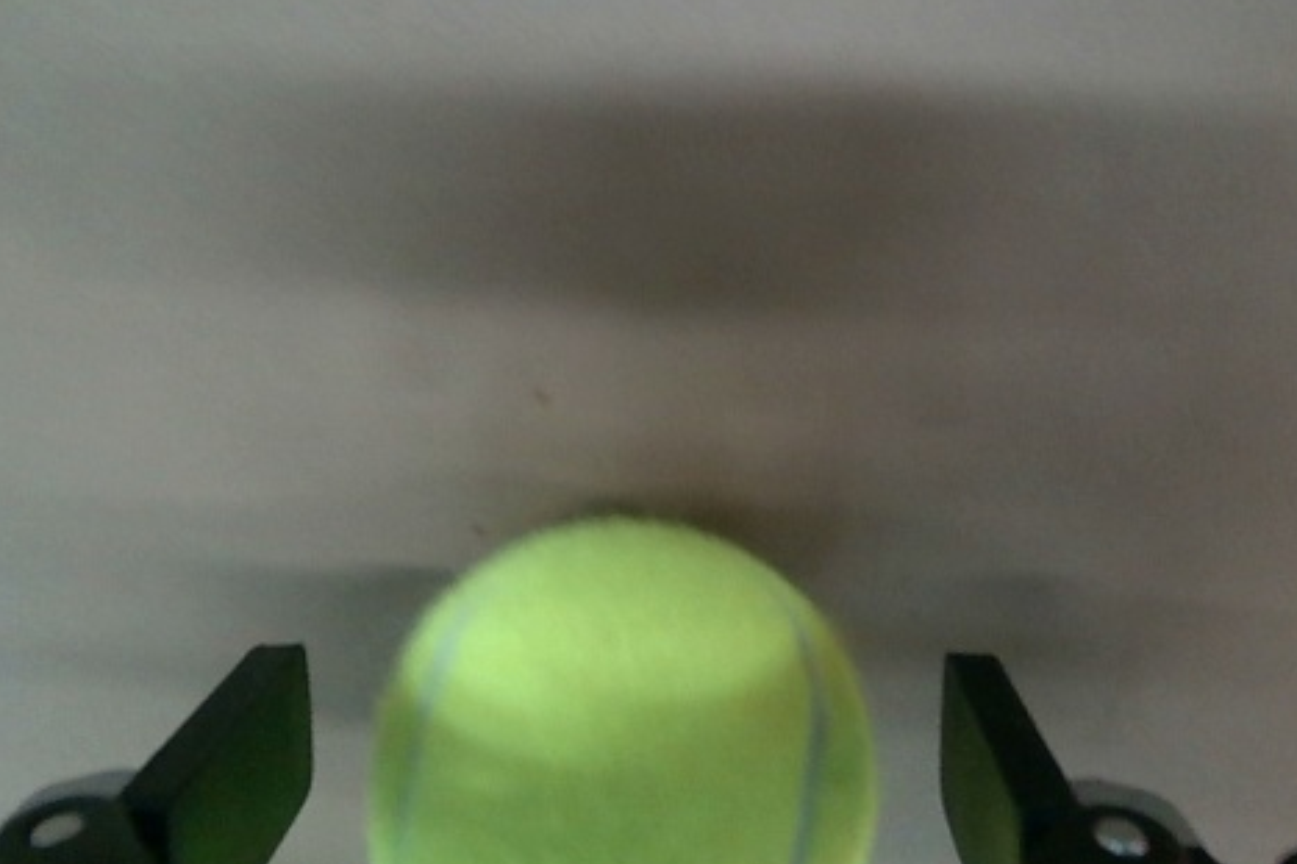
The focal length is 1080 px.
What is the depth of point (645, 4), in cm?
14.0
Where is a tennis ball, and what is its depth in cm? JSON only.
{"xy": [623, 762], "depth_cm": 12.9}
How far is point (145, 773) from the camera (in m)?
0.12
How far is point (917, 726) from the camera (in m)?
0.18
